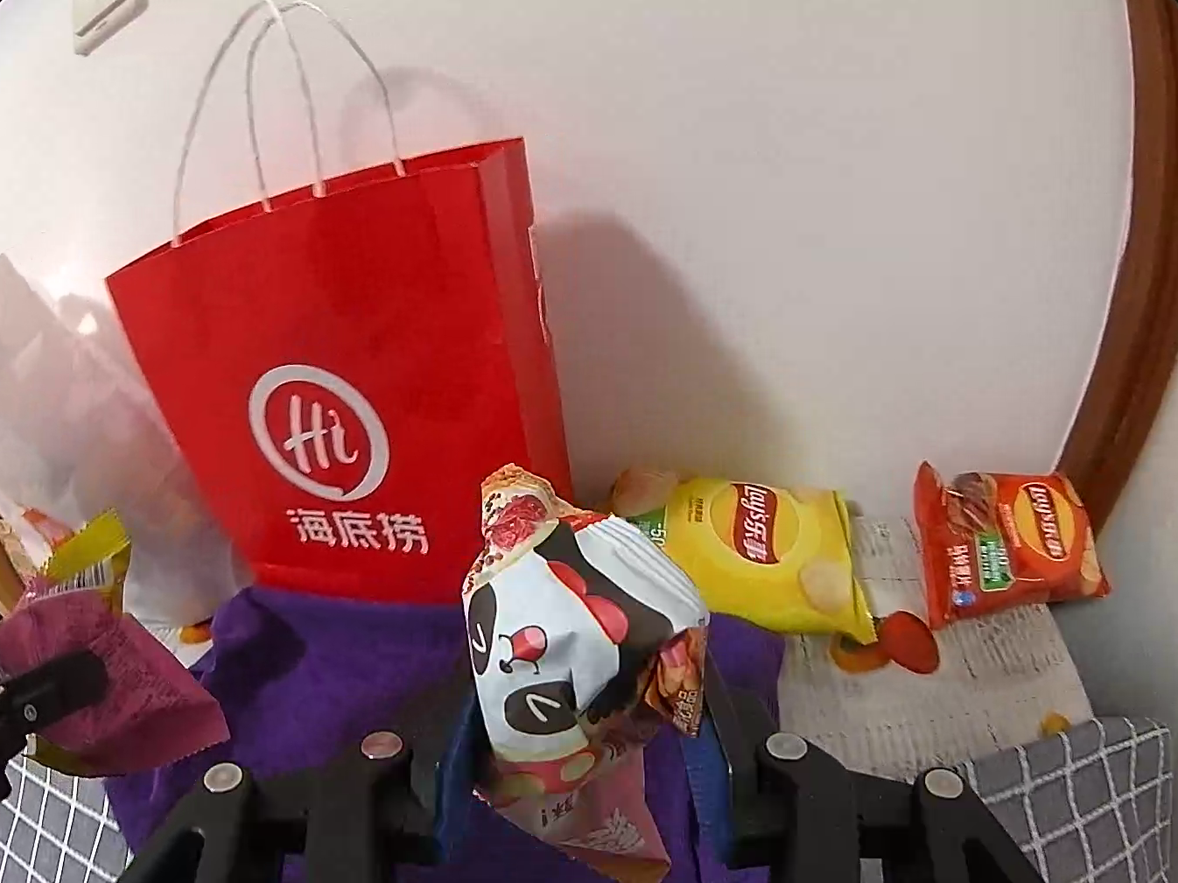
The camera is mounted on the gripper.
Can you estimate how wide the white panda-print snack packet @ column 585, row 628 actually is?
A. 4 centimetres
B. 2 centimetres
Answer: A
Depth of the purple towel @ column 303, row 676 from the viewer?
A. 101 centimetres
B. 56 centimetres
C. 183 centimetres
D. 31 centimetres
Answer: D
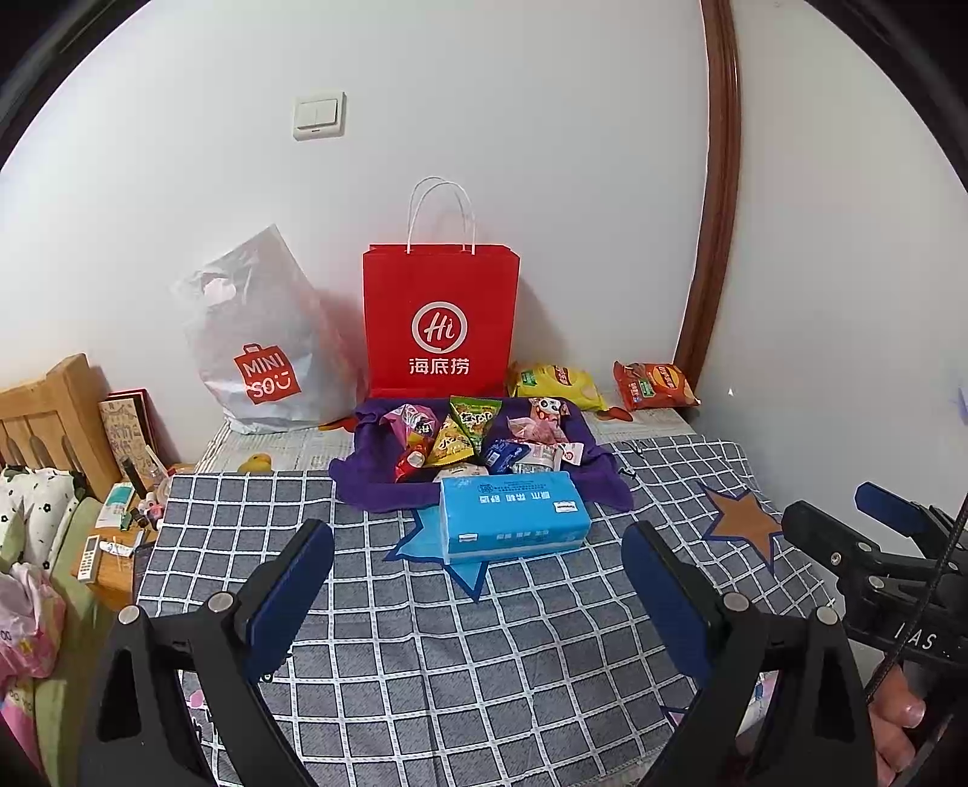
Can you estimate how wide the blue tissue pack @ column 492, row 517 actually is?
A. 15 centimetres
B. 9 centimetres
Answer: B
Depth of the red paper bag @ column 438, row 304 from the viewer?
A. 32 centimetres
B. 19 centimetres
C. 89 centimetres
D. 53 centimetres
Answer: D
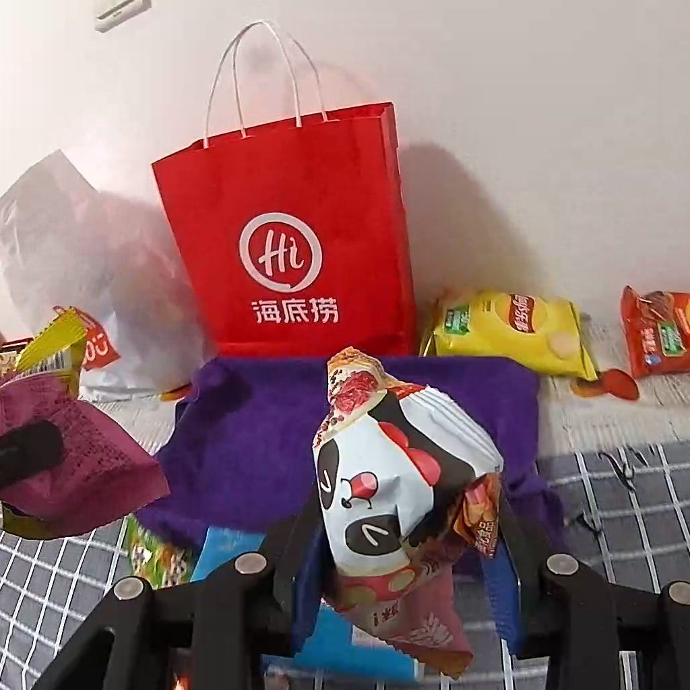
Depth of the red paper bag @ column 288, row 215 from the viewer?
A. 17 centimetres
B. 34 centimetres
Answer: B
